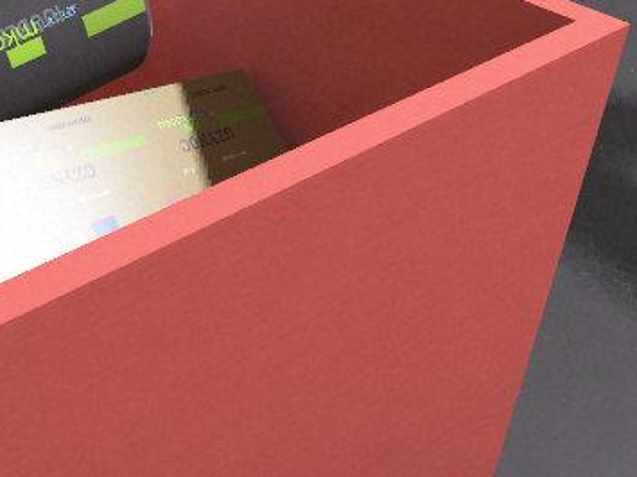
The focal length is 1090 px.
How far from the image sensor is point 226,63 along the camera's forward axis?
50.9 centimetres

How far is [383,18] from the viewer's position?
43.4 cm

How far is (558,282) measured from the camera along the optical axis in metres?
0.634

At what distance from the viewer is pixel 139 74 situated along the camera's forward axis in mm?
560

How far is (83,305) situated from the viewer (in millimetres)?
240

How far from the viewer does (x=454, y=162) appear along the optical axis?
13.23 inches
